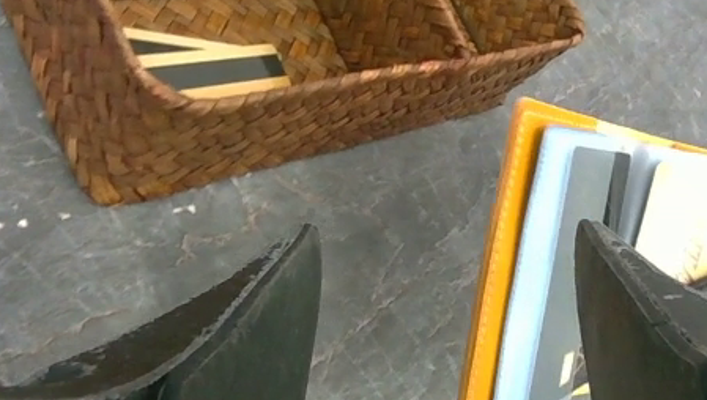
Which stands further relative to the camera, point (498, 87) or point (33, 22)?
point (498, 87)

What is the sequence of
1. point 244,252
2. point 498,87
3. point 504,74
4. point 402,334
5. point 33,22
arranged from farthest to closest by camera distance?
1. point 498,87
2. point 504,74
3. point 402,334
4. point 244,252
5. point 33,22

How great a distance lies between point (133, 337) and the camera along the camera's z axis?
97mm

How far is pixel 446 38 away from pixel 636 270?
0.222 metres

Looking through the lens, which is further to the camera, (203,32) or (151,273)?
(203,32)

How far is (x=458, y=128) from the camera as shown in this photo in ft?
1.303

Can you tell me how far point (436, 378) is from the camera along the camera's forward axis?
323mm

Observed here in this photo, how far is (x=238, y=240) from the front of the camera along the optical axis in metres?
0.300

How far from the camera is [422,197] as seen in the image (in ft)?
1.190

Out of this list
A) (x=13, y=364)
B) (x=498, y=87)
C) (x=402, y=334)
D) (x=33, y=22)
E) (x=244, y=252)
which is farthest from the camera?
(x=498, y=87)

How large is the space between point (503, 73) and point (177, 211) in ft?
0.561

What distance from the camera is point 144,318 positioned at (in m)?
0.269

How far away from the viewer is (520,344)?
0.191 meters

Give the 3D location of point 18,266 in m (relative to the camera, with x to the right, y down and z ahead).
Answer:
(-0.114, 0.022, 0.255)

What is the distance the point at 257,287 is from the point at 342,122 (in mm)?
200

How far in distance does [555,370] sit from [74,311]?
168 millimetres

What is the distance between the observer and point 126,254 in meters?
0.275

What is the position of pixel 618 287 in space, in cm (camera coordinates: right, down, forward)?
(4.0, 1.3, 10.0)

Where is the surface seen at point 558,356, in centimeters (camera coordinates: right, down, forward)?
(6.4, 4.9, 20.9)

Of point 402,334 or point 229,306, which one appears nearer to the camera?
point 229,306

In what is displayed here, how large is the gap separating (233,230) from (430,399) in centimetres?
11.8

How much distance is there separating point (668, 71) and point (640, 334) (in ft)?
1.835

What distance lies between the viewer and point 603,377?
111 mm
